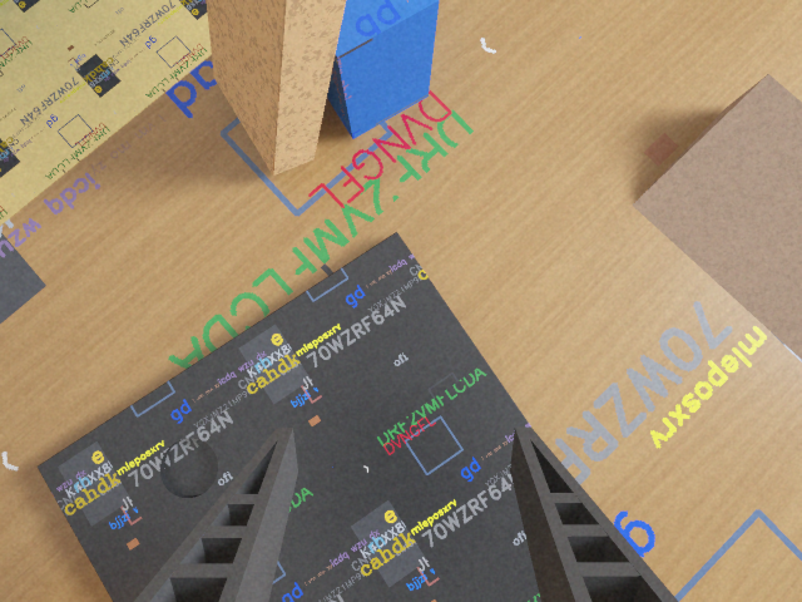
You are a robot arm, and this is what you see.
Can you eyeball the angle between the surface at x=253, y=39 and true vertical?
about 18°
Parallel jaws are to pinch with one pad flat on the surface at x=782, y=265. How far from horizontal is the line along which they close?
about 68°
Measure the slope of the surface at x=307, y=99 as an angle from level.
about 90°
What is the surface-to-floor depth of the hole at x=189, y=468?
about 0.4 centimeters
